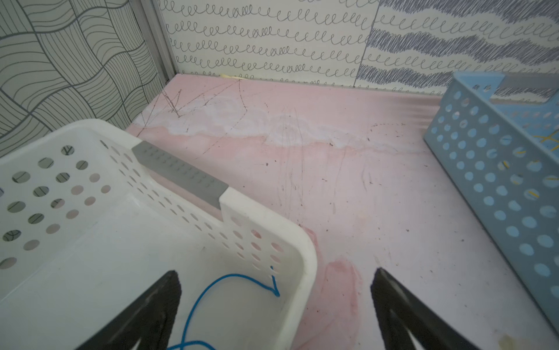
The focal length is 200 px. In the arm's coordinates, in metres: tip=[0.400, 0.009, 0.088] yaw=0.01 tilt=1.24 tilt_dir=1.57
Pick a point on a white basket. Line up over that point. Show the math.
White basket: pixel (302, 251)
Spot straight below the gripper: (273, 313)
Gap right in the picture ≈ 0.014 m
Gap up in the picture ≈ 0.013 m
Picture right, in the arm's axes = (cos(yaw), sin(yaw)) = (cos(0.01), sin(0.01)) = (1.000, 0.010)
Picture up, in the arm's axes = (-sin(yaw), cos(yaw)) = (-0.010, 1.000)
Move = gap right × picture right + gap up × picture up = 0.014 × (1.000, 0.010) + 0.013 × (-0.010, 1.000) = (0.014, 0.013) m
New position = tip + move = (0.400, 0.009) + (0.014, 0.013) = (0.414, 0.022) m
Distance to move = √(0.014² + 0.013²) = 0.019 m
Lined up already (within 0.02 m)? 0.019 < 0.02, so yes
